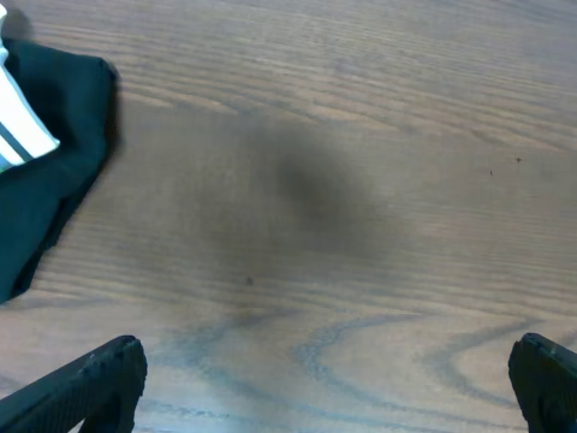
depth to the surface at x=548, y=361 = 8 cm.
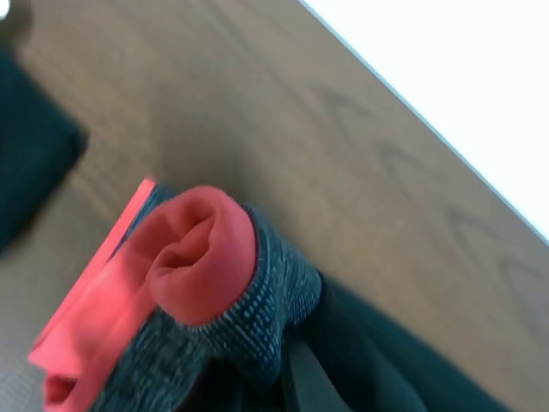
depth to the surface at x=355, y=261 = 36 cm.
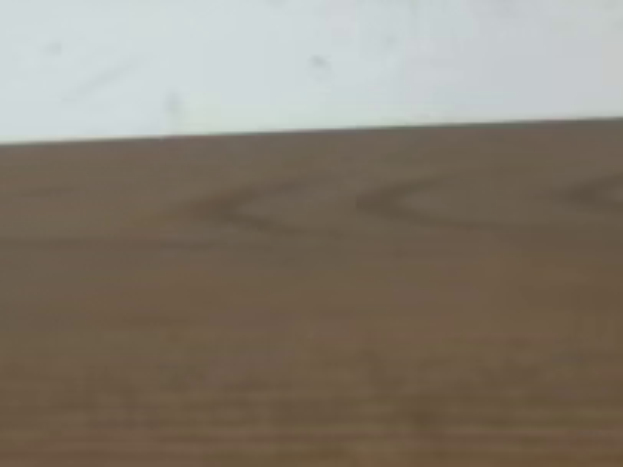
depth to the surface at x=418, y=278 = 46 cm.
